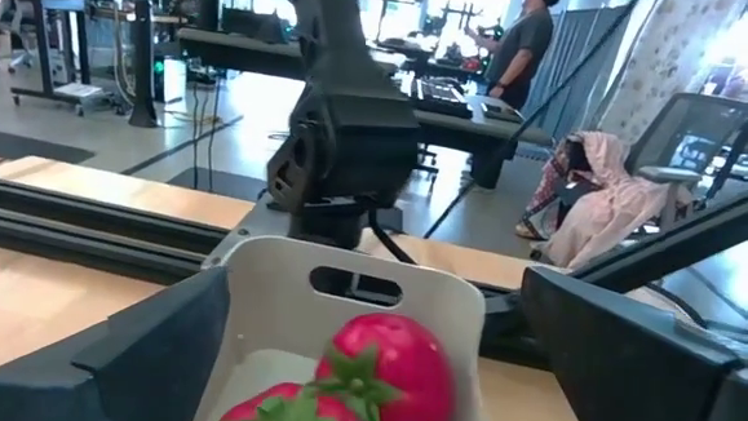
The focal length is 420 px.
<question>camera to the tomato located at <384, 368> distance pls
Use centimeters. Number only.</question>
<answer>18.5</answer>
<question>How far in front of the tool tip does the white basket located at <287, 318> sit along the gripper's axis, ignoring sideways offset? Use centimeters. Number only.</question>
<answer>12.3</answer>
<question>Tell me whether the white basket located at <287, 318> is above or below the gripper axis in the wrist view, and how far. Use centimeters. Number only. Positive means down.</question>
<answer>8.9</answer>
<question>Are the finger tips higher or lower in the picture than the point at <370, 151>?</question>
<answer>lower</answer>
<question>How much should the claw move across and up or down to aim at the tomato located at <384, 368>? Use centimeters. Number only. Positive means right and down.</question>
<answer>[1.0, 7.0]</answer>
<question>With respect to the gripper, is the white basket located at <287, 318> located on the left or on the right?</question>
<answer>left</answer>
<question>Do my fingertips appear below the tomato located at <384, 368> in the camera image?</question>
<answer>no</answer>
